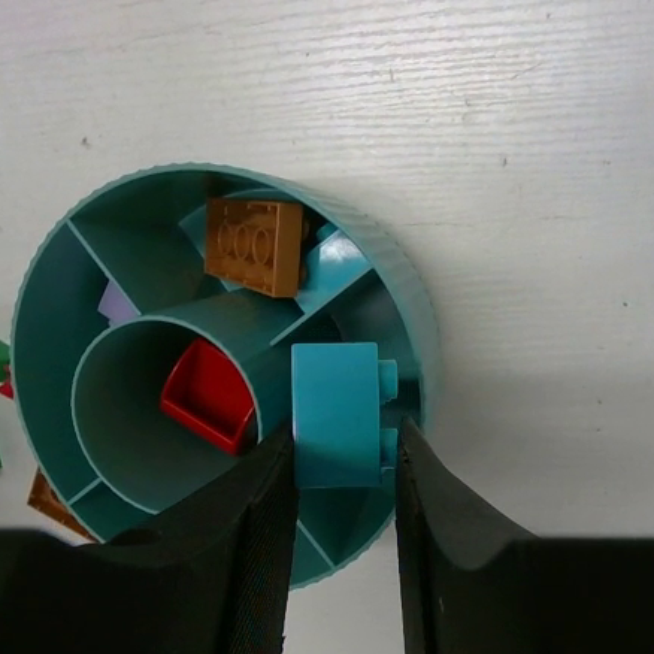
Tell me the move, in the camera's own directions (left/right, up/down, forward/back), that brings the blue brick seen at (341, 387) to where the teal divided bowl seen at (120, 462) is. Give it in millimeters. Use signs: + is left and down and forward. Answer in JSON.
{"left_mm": 73, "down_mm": 26, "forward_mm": 50}
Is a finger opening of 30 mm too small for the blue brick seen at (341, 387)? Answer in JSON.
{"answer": false}
